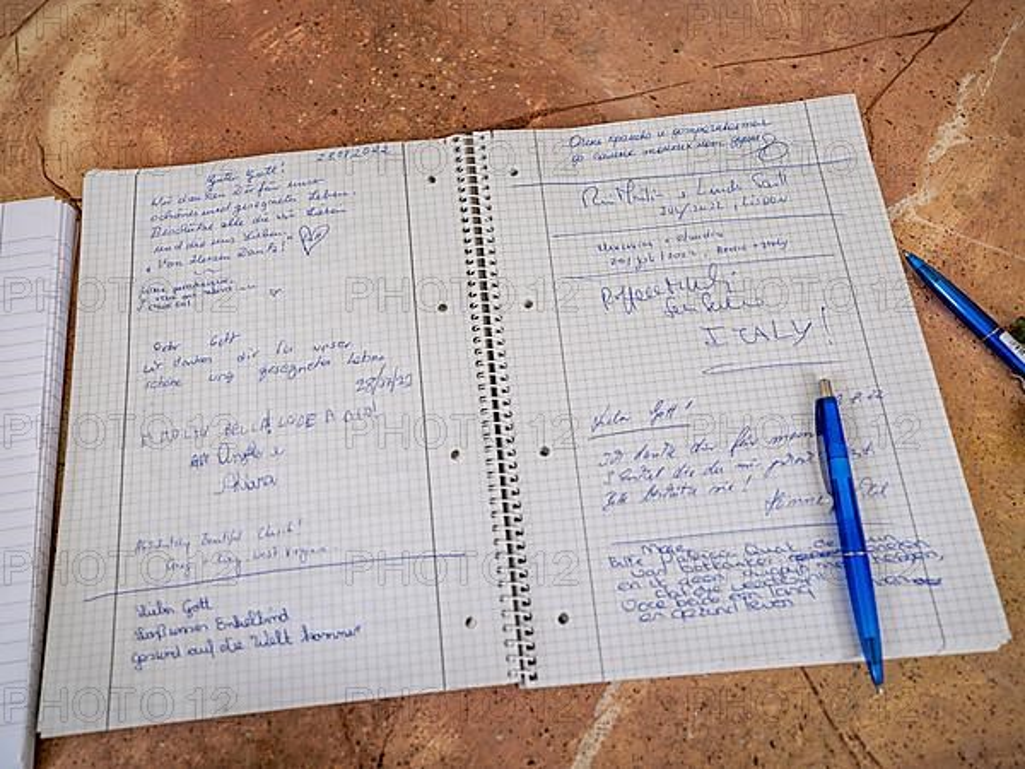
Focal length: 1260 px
Would you say the graph paper page @ column 270, row 445 is wider than 15 inches? Answer: Nope
Please work out how wide the metal spiral binding is. Answer: 0.5 inches
For a two-finger grasp, how wide is the blue ballpoint pen @ column 849, row 523? Answer: 0.4 inches
What is the maximum extent of the metal spiral binding? Answer: 10.5 inches
Give me the range from the camera to the spiral-bound notebook @ column 491, row 419. Answer: 24.2 inches
